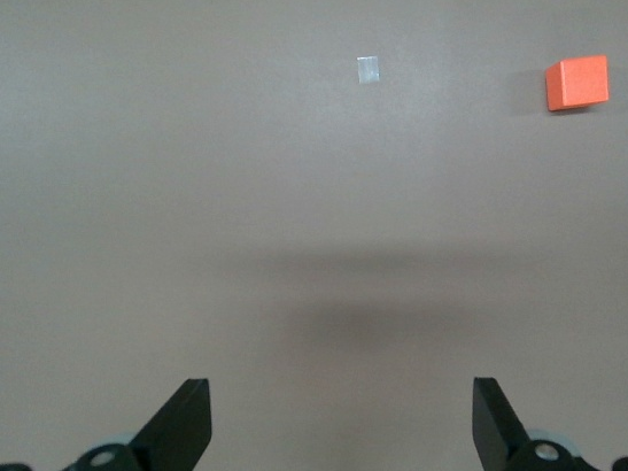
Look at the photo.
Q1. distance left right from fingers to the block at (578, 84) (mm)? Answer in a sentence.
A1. The lateral offset of the block at (578, 84) from the gripper fingertips is 236 mm right.

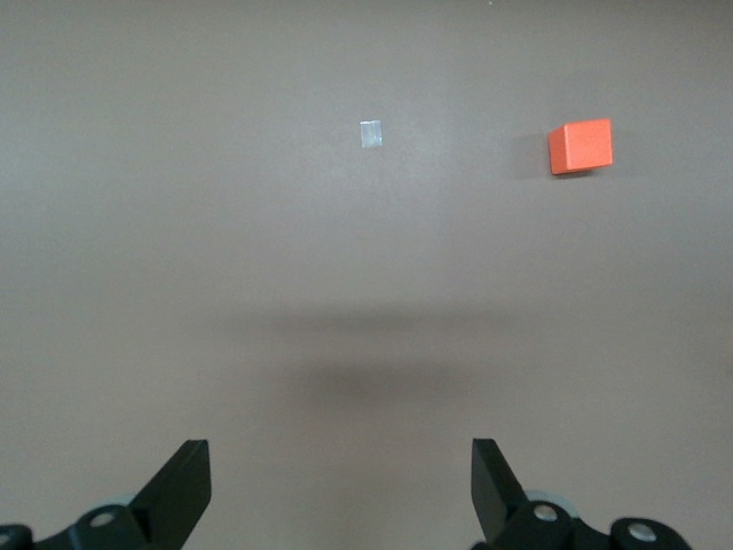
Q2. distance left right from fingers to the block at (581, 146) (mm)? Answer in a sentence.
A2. The lateral offset of the block at (581, 146) from the gripper fingertips is 239 mm right.

